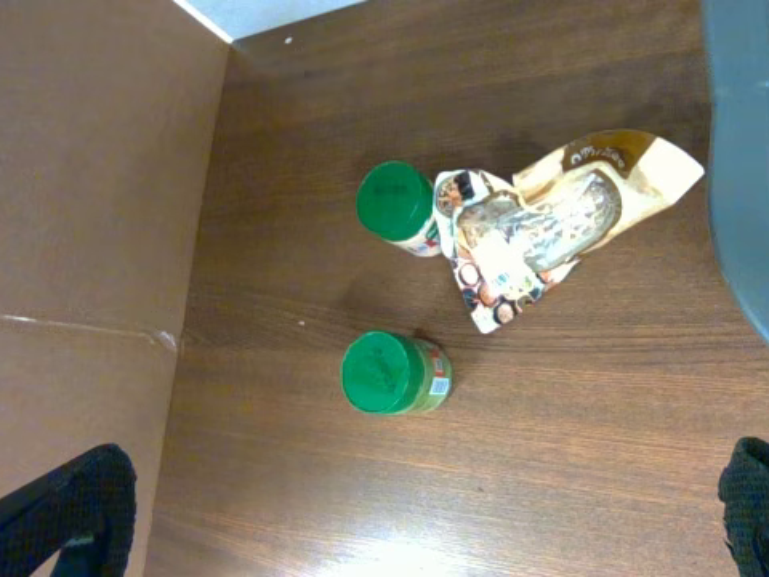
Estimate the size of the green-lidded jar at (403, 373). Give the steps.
Real size ~ 9.4 cm
Endpoints: (342, 373), (450, 373)
Size in the image = 450 - 342 = 108 px
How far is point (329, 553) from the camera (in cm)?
50.1
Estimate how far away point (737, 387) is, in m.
0.38
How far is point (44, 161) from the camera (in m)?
0.51
